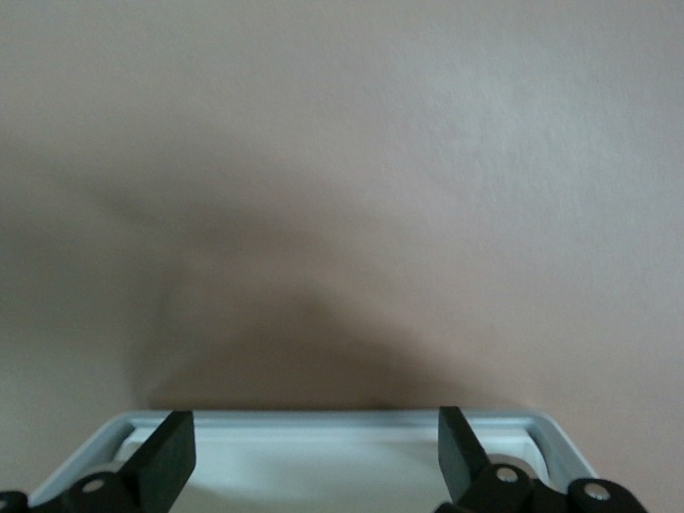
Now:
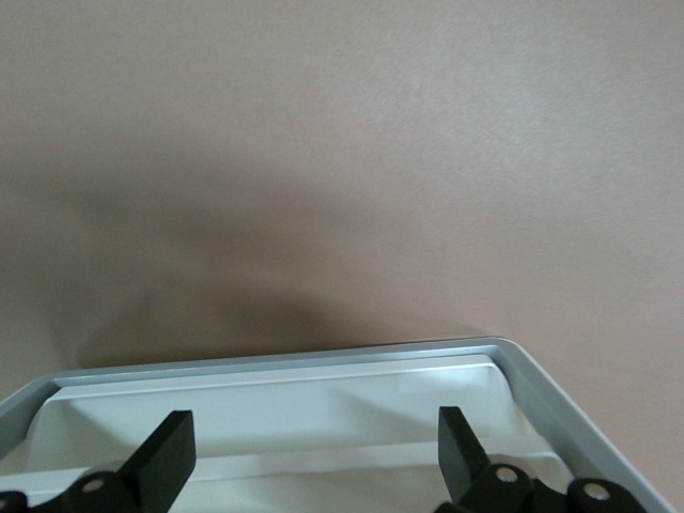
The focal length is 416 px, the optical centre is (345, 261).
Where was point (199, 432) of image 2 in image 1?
[257, 479]
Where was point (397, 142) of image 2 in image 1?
[454, 235]
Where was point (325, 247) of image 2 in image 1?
[381, 321]
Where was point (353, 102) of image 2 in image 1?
[417, 198]
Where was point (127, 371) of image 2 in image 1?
[195, 418]
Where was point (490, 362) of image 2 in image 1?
[526, 437]
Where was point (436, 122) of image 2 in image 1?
[491, 220]
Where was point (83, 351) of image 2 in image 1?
[155, 394]
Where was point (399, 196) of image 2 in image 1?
[452, 281]
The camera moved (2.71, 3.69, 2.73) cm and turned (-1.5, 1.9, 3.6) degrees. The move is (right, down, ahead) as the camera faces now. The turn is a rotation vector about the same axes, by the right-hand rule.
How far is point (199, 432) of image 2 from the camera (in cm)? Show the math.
In image 1: (257, 479)
Lens distortion: small
With the camera's turn undone = (257, 479) rotated by (1.5, -1.9, -3.6) degrees = (257, 472)
Parallax in x = 257 - 199 = 58 px
Pixels from centre = 257 - 345 = -88 px
Depth = (focal length × move right - pixels from centre × move ahead) / parallax = (416 × 2.71 - (-88) × 2.73) / 58 = (1127.36 - (-240.24)) / 58 = 1367.6 / 58 = 23.6 cm
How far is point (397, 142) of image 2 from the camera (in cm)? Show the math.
In image 1: (454, 235)
Lens distortion: small
With the camera's turn undone = (454, 235) rotated by (1.5, -1.9, -3.6) degrees = (437, 218)
Parallax in y = 218 - 142 = 76 px
Pixels from centre = 218 - 261 = -43 px
Depth = (focal length × move down - pixels from centre × move ahead) / parallax = (416 × 3.69 - (-43) × 2.73) / 76 = (1535.04 - (-117.39)) / 76 = 1652.43 / 76 = 21.7 cm
